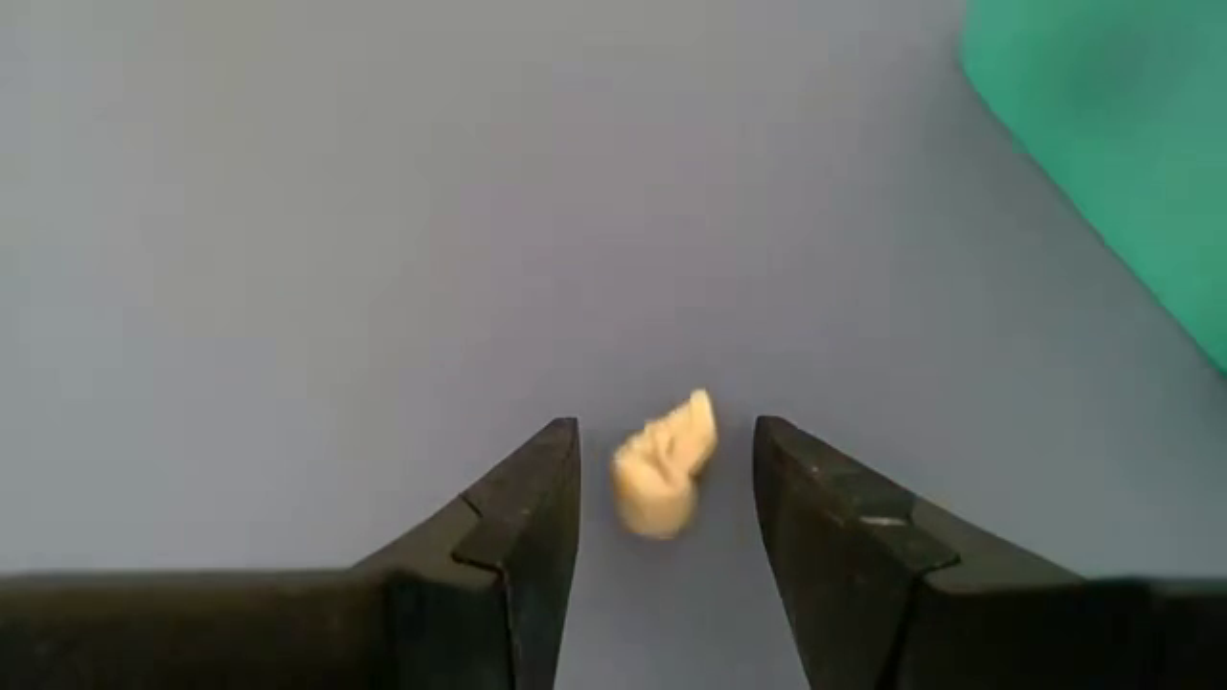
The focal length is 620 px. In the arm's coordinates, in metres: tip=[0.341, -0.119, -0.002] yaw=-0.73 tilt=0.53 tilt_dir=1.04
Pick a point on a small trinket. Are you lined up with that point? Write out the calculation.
Small trinket: at (664, 476)
Spot straight below the gripper: (669, 448)
Offset right in the image ≈ -0.001 m
Offset up in the image ≈ -0.005 m
Image right, in the arm's axes = (cos(yaw), sin(yaw)) = (cos(-0.73), sin(-0.73)) = (0.745, -0.667)
Image up, in the arm's axes = (-sin(yaw), cos(yaw)) = (0.667, 0.745)
Move = offset right × image right + offset up × image up = -0.001 × (0.745, -0.667) + (-0.005) × (0.667, 0.745) = (-0.004, -0.003) m
Target = tip + move = (0.341, -0.119) + (-0.004, -0.003) = (0.337, -0.122) m
Length of the move = √((-0.004)² + (-0.003)²) = 0.005 m
Lined up (within 0.02 m)? 0.005 < 0.02, so yes
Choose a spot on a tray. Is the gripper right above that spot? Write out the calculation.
Tray: at (1124, 133)
Spot straight below the gripper: (669, 448)
Offset right in the image ≈ 0.074 m
Offset up in the image ≈ 0.050 m
Image right, in the arm's axes = (cos(yaw), sin(yaw)) = (cos(-0.73), sin(-0.73)) = (0.745, -0.667)
Image up, in the arm's axes = (-sin(yaw), cos(yaw)) = (0.667, 0.745)
Move = offset right × image right + offset up × image up = 0.074 × (0.745, -0.667) + 0.050 × (0.667, 0.745) = (0.088, -0.012) m
Target = tip + move = (0.341, -0.119) + (0.088, -0.012) = (0.429, -0.131) m
Length of the move = √(0.088² + (-0.012)²) = 0.089 m
Lined up (within 0.02 m)? 0.089 ≥ 0.02, so no
